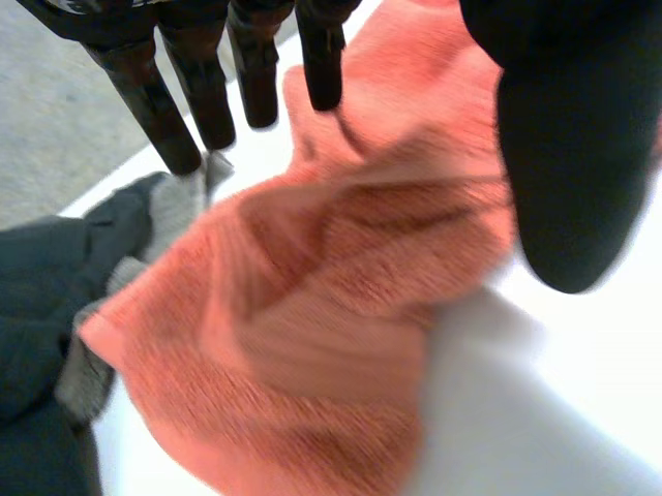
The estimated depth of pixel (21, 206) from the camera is 52.7 cm.
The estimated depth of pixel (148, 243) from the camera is 30.1 cm.
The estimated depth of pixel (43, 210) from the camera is 54.2 cm.
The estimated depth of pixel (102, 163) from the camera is 55.5 cm.
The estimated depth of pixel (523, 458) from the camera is 11.0 cm.
